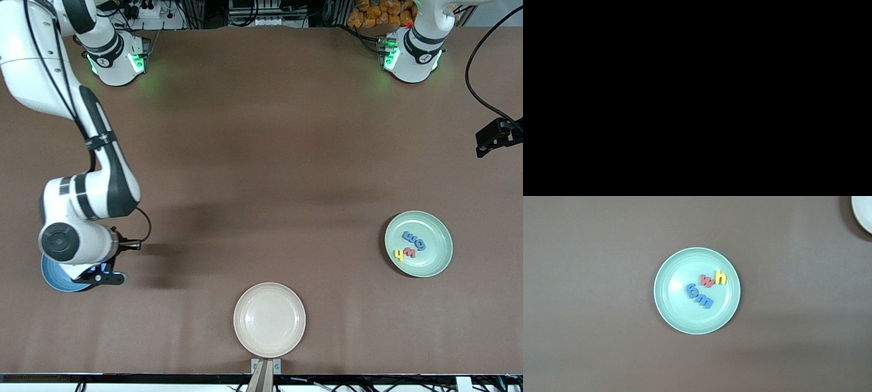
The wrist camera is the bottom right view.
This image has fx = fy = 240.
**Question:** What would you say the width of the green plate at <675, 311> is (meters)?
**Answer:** about 0.202 m

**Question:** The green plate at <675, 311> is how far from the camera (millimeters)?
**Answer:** about 573 mm

